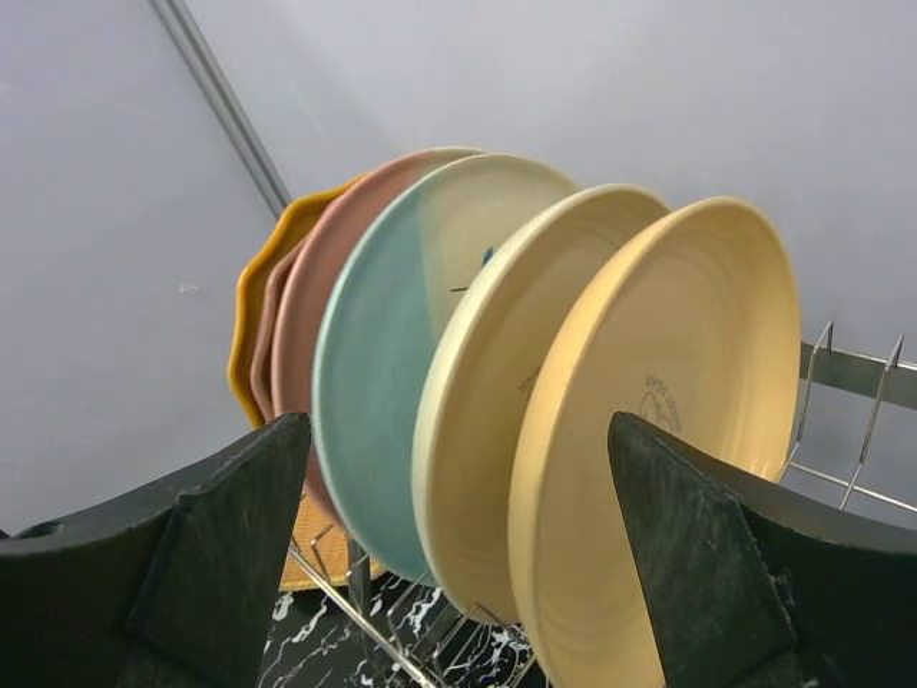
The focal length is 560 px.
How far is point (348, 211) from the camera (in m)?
0.237
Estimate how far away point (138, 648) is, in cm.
7.0
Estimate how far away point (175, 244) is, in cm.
79.5
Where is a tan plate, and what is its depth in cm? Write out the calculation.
Position in the image: (507, 318)
Edge pixels: (440, 584), (585, 191)
Apparent size = √((585 - 440)² + (584 - 191)²) = 419 px
Physical size ≈ 15.1 cm
Depth = focal length × physical size / apparent size = 560 × 15.1 / 419 = 20.2 cm
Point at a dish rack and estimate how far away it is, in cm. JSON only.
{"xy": [886, 380], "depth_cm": 27.6}
